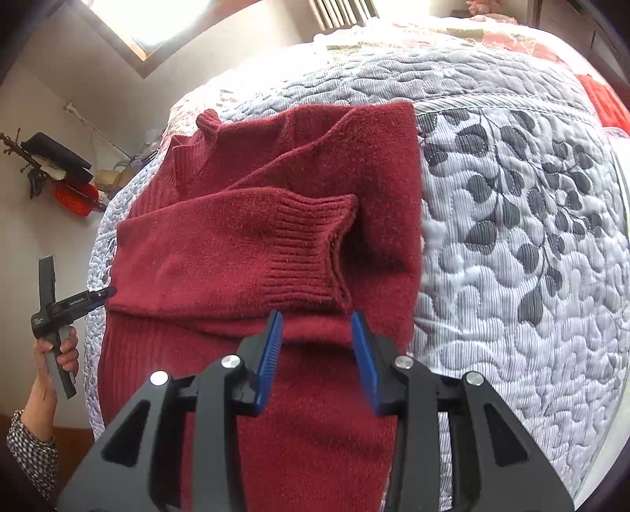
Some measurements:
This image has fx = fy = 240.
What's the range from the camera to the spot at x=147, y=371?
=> About 22.3 centimetres.
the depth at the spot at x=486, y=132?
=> About 12.5 centimetres.
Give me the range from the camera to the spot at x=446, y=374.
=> About 12.5 centimetres.
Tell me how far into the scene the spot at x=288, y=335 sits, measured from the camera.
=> About 15.7 centimetres.
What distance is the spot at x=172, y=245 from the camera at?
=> About 24.0 centimetres.
